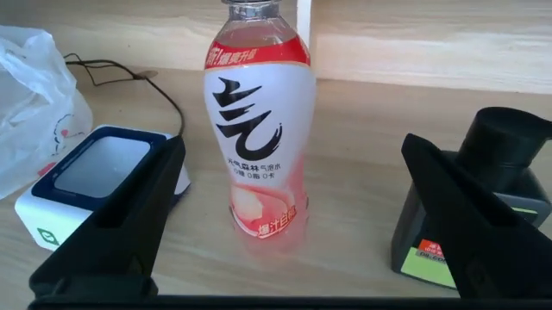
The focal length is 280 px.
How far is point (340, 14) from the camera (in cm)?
41.7
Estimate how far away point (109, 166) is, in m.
0.263
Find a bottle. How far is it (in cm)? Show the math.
Position in the image: (258, 129)
Edges: (210, 119), (311, 119)
Apparent span = 311 - 210 = 101 px
Real span ≈ 5.9 cm
Depth = focal length · real span / apparent span = 280 · 5.9 / 101 = 16.4 cm
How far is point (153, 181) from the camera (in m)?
0.090
